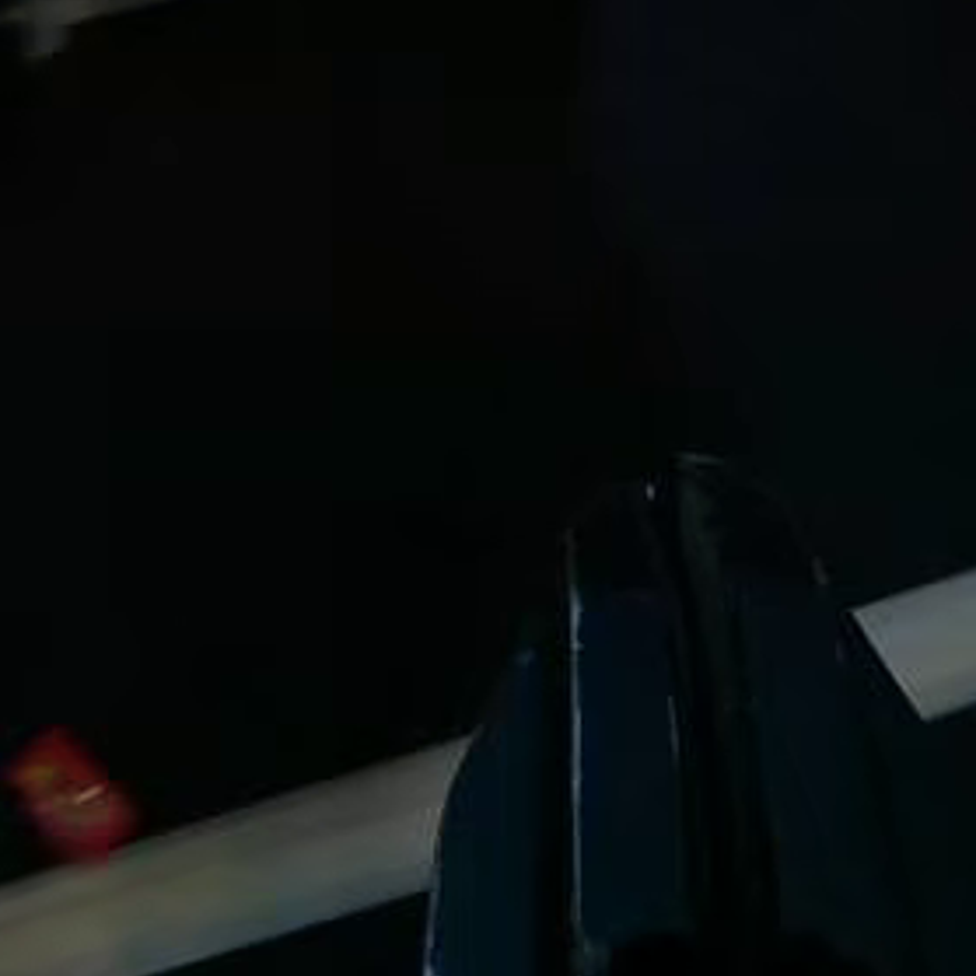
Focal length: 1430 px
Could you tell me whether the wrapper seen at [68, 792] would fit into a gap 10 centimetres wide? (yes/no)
yes
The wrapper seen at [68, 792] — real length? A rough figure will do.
7 centimetres
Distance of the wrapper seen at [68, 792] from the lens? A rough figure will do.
75 centimetres
